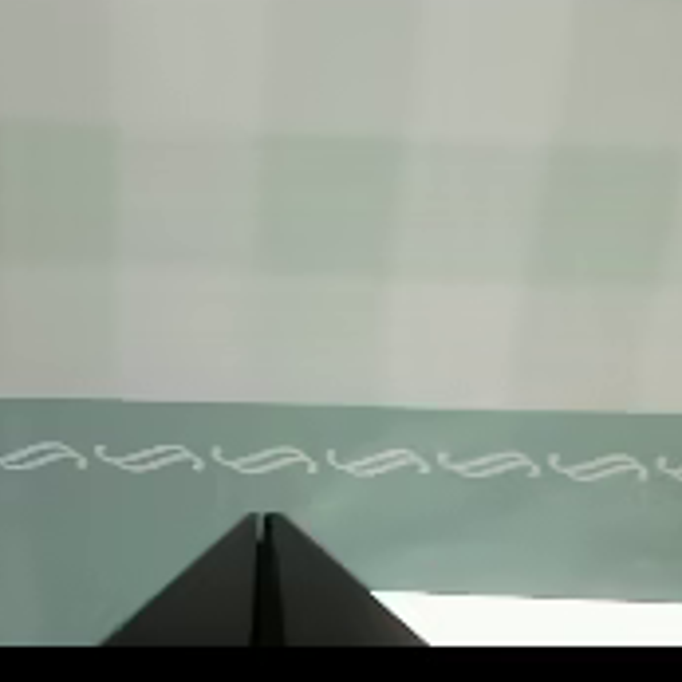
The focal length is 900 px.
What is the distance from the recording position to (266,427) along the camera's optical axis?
28.6 centimetres

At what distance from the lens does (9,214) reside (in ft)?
0.832

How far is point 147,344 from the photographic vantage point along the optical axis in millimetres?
271

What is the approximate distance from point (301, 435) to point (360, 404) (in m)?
0.021

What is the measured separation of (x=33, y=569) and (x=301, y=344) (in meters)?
0.117

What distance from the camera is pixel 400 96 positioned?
0.856 feet

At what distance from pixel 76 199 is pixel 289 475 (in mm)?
109

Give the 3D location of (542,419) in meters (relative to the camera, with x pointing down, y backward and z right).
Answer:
(0.026, -0.299, 0.064)

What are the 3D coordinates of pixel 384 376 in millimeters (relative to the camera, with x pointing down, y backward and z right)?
(11, -286, 13)

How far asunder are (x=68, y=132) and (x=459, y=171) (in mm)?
113

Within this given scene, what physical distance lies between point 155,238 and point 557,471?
0.498ft

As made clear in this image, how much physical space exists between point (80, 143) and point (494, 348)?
0.459 ft

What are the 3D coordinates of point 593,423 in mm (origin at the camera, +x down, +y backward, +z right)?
(27, -302, 81)

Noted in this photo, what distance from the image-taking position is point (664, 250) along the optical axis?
0.289 m

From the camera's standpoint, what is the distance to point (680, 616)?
333 mm

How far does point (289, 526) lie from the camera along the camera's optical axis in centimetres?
18.5

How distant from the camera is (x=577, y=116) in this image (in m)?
0.274

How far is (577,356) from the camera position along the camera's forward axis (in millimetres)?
295
